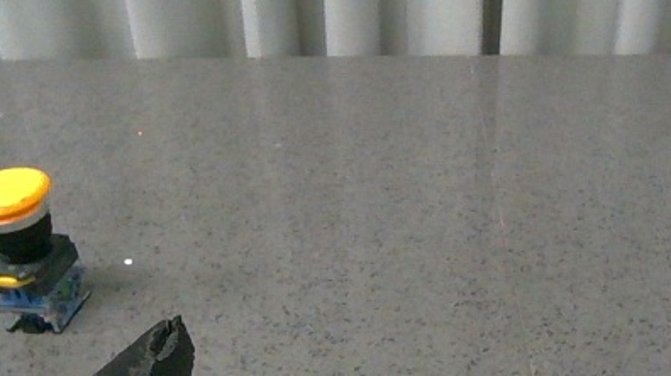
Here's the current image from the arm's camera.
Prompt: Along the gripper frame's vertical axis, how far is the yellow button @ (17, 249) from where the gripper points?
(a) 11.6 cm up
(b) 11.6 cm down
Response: (b) 11.6 cm down

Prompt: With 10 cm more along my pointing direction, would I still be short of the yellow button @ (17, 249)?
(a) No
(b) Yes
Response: (b) Yes

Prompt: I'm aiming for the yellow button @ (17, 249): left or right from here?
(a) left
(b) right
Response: (a) left

